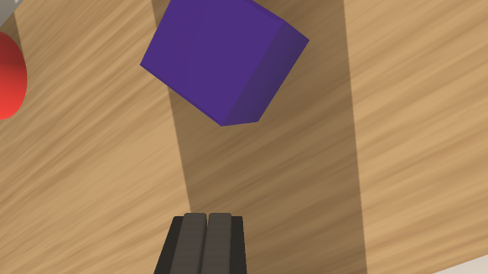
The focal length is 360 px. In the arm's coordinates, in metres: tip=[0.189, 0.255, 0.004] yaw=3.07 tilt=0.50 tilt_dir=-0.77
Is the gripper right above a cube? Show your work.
Cube: pixel (221, 49)
Spot straight below the gripper: (265, 200)
Gap right in the image ≈ -0.001 m
Gap up in the image ≈ 0.060 m
Image right, in the arm's axes = (cos(yaw), sin(yaw)) = (cos(3.07), sin(3.07)) = (-0.997, 0.072)
Image up, in the arm's axes = (-sin(yaw), cos(yaw)) = (-0.072, -0.997)
Move = gap right * image right + gap up * image up = -0.001 * (-0.997, 0.072) + 0.060 * (-0.072, -0.997) = (-0.003, -0.060) m
Goal = tip + move = (0.189, 0.255) + (-0.003, -0.060) = (0.186, 0.195) m
Length of the move = sqrt((-0.003)^2 + (-0.060)^2) = 0.060 m
Lined up (within 0.02 m)? 0.060 >= 0.02, so no
